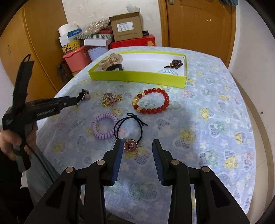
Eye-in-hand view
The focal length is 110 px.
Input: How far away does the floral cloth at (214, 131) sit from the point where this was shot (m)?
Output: roughly 0.147 meters
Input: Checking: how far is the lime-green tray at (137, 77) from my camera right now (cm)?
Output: roughly 24.4 centimeters
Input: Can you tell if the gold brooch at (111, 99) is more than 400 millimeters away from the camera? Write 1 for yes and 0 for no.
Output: 0
